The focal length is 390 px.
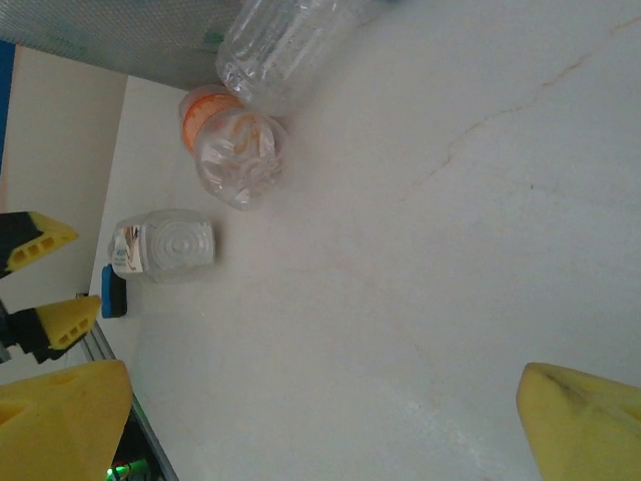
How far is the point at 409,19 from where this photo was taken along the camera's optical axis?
223mm

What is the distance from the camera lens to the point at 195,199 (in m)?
0.393

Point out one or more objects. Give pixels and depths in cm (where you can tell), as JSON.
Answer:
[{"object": "orange-capped bottle", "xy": [235, 149], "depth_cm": 25.5}, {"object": "bin wall", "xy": [109, 30]}]

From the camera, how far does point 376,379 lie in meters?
0.222

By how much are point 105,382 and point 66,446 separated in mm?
14

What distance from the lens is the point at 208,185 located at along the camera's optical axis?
0.834 feet

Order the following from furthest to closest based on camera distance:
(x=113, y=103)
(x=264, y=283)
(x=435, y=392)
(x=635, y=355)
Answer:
(x=113, y=103), (x=264, y=283), (x=435, y=392), (x=635, y=355)

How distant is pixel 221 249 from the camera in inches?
13.80

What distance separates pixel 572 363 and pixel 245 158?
205mm

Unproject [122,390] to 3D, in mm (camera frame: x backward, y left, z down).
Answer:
(-92, 46, 35)

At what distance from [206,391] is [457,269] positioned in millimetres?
262

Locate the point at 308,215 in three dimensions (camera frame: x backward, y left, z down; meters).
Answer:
(-0.272, 0.007, -0.017)

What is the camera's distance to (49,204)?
24.34 inches

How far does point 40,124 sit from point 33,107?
24mm

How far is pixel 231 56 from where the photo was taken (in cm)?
25.4

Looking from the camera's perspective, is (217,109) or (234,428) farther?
(234,428)

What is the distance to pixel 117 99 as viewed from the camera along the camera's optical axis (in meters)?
0.624

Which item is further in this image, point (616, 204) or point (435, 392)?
point (435, 392)
